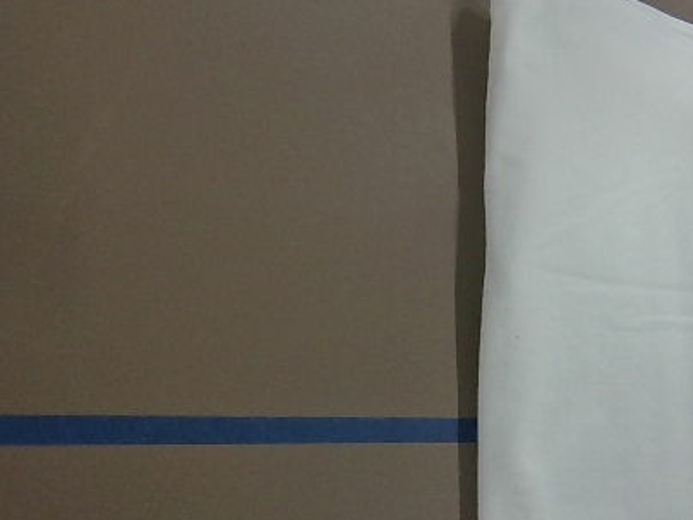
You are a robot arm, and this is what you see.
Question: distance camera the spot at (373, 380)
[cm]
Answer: Close to 32.6 cm.

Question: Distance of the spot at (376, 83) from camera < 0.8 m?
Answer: Yes.

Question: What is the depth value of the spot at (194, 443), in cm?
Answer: It's about 30.0 cm away.

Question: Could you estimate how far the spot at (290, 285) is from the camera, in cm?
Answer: Somewhere near 32.2 cm.

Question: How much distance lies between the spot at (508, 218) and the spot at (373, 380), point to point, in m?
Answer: It's about 0.097 m.

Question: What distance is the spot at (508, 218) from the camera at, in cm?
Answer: It's about 35.7 cm away.

